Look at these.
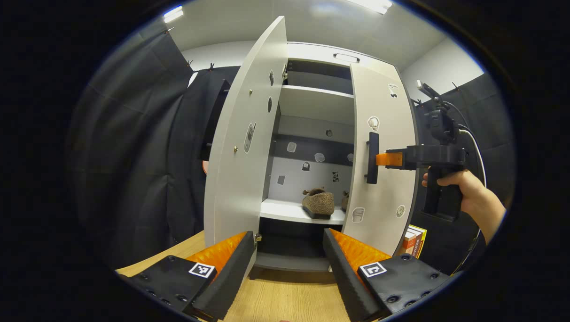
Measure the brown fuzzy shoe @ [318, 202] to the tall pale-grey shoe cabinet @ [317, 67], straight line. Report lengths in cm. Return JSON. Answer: {"answer_cm": 56.1}
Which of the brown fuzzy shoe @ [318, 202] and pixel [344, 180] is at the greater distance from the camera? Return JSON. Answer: {"answer": "pixel [344, 180]"}
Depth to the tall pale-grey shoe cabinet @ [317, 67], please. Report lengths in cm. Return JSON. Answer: {"answer_cm": 48.5}
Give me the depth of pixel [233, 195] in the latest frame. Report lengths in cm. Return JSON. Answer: {"answer_cm": 19.8}
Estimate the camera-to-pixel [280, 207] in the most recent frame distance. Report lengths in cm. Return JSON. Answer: {"answer_cm": 47.7}
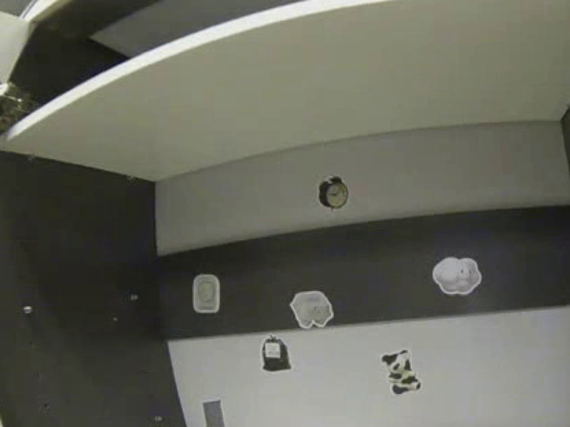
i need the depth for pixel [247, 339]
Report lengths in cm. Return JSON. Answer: {"answer_cm": 50.7}
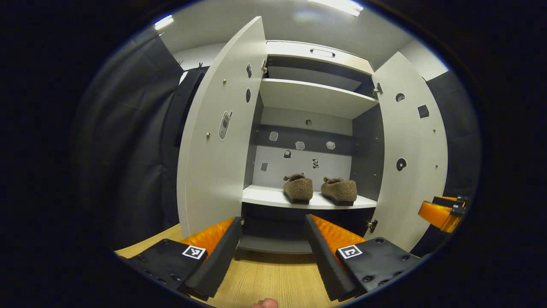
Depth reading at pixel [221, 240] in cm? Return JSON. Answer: {"answer_cm": 9.0}
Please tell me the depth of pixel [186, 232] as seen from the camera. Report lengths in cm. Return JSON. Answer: {"answer_cm": 11.7}
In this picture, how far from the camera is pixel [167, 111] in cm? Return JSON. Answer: {"answer_cm": 72.7}
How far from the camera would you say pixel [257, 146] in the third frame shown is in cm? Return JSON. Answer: {"answer_cm": 65.3}
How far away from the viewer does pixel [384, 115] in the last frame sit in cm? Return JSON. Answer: {"answer_cm": 35.3}
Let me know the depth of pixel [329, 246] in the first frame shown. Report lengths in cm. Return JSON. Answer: {"answer_cm": 11.0}
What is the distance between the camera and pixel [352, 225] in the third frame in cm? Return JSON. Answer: {"answer_cm": 47.1}
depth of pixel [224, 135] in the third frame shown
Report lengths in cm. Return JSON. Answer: {"answer_cm": 20.9}
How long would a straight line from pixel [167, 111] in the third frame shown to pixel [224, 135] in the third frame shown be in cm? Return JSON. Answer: {"answer_cm": 92.2}
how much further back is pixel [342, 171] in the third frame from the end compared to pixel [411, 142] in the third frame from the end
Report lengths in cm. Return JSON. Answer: {"answer_cm": 31.0}
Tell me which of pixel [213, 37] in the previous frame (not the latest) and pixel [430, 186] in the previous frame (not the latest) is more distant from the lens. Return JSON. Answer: {"answer": "pixel [430, 186] in the previous frame (not the latest)"}
